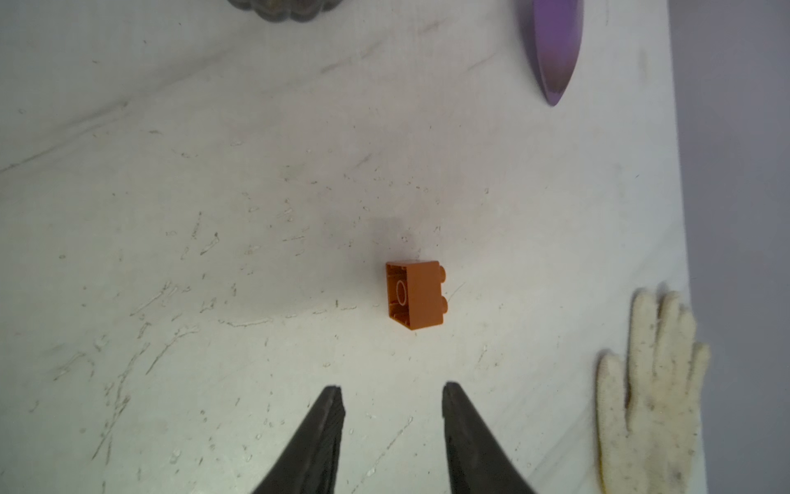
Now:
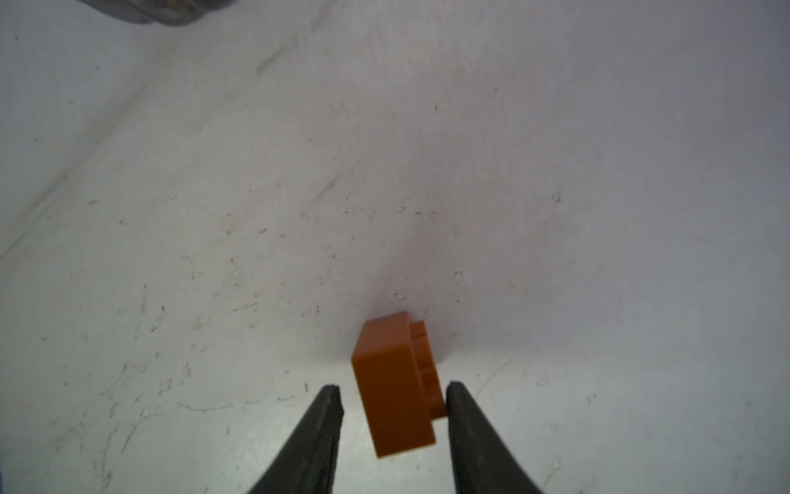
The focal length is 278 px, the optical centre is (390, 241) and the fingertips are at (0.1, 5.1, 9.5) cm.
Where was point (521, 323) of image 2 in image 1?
[469, 260]
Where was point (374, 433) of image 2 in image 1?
[409, 317]
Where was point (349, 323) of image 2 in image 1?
[371, 255]
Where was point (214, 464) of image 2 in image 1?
[249, 375]
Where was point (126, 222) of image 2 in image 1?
[189, 155]
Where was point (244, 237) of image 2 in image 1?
[298, 184]
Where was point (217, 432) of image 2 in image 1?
[256, 344]
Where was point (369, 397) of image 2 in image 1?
[409, 296]
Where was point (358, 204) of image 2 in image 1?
[382, 175]
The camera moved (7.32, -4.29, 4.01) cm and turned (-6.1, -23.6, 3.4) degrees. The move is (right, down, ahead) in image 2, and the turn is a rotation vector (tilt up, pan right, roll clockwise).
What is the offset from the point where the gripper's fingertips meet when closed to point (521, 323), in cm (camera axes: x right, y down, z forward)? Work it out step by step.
In image 1: (469, 260)
Lens distortion: small
Without the rotation = (469, 260) rotated by (6.1, 23.6, -3.4) degrees = (619, 221)
Shift in y = 221 - 323 = -102 px
Pixels from centre = 221 - 241 = -20 px
Depth = (focal length × move down - pixels from centre × move ahead) / shift = (278 × (-4.29) - (-20) × 4.01) / (-102) = (-1192.62 - (-80.2)) / (-102) = -1112.42 / (-102) = 10.9 cm
Right of the camera ≈ 5.1 cm
Down from the camera ≈ 3.0 cm
Offset = (right, down, depth) - fingertips = (5.1, 3.0, 10.9) - (0.1, 5.1, 9.5) = (5.0, -2.1, 1.4) cm
Would the fingertips close on that exact spot? no
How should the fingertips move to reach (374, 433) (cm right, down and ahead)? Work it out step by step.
In image 1: (409, 317)
Lens distortion: small
Without the rotation = (409, 317) rotated by (6.1, 23.6, -3.4) degrees = (537, 288)
Shift in x = 537 - 374 = 163 px
Pixels from centre = 537 - 390 = 147 px
Depth = (focal length × move right - pixels from centre × move ahead) / shift = (278 × 7.32 - 147 × 4.01) / 163 = (2034.96 - 589.47) / 163 = 1445.49 / 163 = 8.9 cm
Right of the camera ≈ -0.5 cm
Down from the camera ≈ 5.7 cm
Offset = (right, down, depth) - fingertips = (-0.5, 5.7, 8.9) - (0.1, 5.1, 9.5) = (-0.6, 0.6, -0.6) cm
Would the fingertips close on that exact spot? yes
